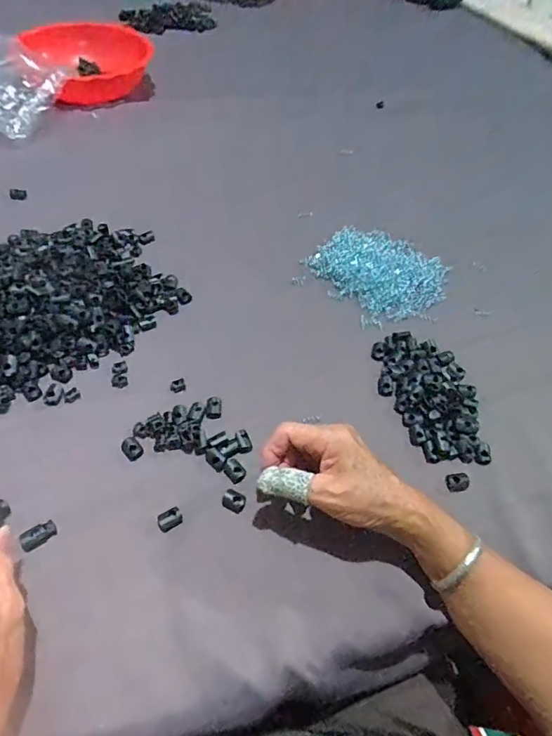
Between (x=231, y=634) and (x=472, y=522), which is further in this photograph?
(x=472, y=522)

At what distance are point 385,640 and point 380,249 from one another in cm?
45.8

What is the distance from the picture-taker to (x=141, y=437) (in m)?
0.46

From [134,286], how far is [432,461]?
383 millimetres

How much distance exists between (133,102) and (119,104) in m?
0.03

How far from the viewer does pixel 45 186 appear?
680mm

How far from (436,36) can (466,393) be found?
3.381 ft

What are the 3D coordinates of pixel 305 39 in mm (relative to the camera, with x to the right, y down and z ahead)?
(72, -788, 1140)

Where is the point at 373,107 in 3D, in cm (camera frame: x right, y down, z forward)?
(19.0, -50.3, 91.9)

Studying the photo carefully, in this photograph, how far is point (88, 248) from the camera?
0.59 meters

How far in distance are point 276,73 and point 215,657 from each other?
3.605 ft

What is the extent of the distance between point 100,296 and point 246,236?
0.22 m

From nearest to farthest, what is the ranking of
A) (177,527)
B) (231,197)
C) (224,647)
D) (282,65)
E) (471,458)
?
(224,647)
(177,527)
(471,458)
(231,197)
(282,65)

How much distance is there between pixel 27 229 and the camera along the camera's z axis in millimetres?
634

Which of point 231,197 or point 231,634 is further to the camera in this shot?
point 231,197

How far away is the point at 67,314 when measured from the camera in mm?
501

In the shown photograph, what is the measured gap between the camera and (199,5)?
1214mm

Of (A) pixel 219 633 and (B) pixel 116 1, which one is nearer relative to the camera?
(A) pixel 219 633

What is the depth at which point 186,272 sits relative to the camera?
643 mm

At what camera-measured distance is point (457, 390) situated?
516mm

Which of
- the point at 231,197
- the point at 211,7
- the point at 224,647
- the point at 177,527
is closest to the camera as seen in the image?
the point at 224,647

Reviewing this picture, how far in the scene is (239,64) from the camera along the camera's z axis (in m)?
1.06

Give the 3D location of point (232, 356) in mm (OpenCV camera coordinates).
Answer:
(-58, -15, 627)
